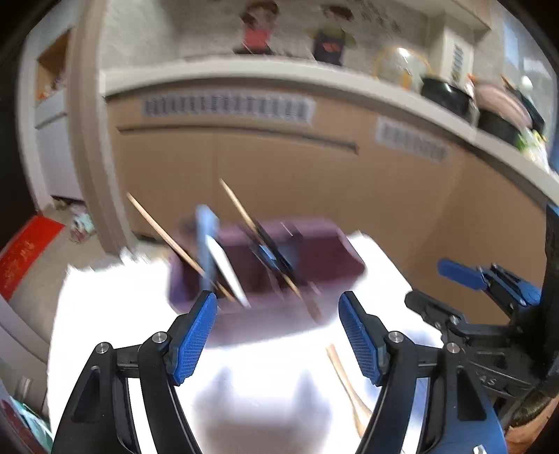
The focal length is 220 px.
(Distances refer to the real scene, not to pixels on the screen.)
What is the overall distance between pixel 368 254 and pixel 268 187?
433 mm

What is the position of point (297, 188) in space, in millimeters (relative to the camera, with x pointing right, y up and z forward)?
(62, 161, 697)

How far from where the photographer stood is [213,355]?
0.211 meters

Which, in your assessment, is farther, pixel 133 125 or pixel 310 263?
pixel 133 125

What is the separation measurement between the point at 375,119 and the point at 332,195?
11.52 inches

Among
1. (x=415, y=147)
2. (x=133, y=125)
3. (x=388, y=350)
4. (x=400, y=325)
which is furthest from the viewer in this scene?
(x=133, y=125)

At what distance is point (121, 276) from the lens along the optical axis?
264mm

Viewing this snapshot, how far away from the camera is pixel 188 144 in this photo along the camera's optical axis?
63.5 centimetres

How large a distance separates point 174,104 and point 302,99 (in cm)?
41.0

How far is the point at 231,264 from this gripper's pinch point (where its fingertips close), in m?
0.113

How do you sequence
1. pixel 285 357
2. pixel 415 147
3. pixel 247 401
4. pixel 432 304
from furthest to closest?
pixel 415 147
pixel 285 357
pixel 247 401
pixel 432 304

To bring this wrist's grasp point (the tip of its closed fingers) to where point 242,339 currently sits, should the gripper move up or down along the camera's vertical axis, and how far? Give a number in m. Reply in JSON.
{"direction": "down", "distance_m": 0.074}

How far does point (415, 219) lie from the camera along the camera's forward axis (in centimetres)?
70.0

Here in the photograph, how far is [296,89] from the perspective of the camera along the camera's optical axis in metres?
0.499

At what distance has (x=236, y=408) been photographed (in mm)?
167

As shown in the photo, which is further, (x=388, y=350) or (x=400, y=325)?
(x=400, y=325)

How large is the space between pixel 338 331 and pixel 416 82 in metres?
1.083

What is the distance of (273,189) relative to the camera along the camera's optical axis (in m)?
0.709

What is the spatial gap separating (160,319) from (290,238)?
19.3cm

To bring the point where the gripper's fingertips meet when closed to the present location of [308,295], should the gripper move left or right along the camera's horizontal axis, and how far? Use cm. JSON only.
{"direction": "right", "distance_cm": 2.5}

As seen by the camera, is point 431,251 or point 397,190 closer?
point 397,190

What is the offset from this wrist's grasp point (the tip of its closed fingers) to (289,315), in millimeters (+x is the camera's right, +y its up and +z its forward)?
(11, -38, 61)

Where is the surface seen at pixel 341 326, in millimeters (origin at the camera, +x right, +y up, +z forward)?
(83, -119, 261)

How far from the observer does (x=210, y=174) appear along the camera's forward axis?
2.296 ft

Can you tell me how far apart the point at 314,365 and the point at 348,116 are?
609mm

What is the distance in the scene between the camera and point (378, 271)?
34.8 centimetres

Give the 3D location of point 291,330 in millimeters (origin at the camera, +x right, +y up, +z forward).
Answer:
(15, -103, 224)
